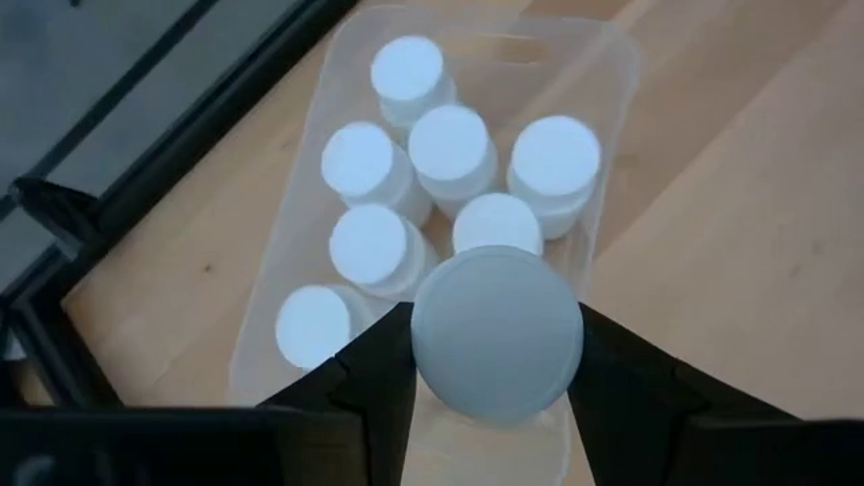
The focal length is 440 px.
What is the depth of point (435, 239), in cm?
26.1
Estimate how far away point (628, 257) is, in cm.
23.9
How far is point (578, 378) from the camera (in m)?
0.09
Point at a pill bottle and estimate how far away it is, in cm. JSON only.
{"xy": [496, 331], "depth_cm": 9.0}
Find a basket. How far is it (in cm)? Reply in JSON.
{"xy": [610, 81], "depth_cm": 26.2}
